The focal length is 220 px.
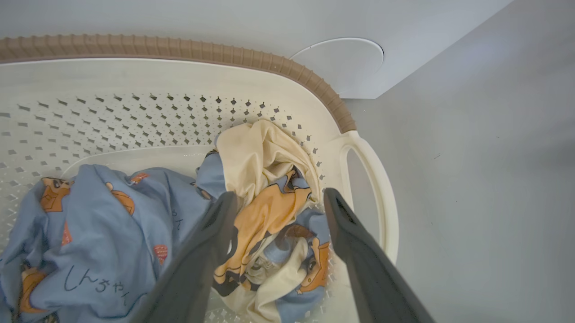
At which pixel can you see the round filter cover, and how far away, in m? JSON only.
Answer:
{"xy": [342, 62], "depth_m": 0.219}

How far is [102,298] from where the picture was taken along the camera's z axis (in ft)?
0.522

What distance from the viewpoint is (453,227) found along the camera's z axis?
1.084 ft

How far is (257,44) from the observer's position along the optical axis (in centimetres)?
17.4

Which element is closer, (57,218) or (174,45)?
(174,45)

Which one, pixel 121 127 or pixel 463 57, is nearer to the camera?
pixel 121 127

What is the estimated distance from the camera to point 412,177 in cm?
33.0

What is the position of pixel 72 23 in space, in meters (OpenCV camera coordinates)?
(-0.129, -0.081, 0.123)

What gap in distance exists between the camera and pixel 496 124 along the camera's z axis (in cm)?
40.6

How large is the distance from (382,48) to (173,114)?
0.202m

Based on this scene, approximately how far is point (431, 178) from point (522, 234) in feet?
0.708

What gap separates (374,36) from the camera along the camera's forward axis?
18.6cm

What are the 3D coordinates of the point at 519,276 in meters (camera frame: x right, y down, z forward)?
(0.389, 0.198, 0.342)

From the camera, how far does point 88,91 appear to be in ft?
0.482

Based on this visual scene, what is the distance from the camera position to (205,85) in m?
0.166

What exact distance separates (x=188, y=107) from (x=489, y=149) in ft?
1.621

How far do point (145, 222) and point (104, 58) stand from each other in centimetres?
13.4

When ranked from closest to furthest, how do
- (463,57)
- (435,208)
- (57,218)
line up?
(57,218) < (435,208) < (463,57)
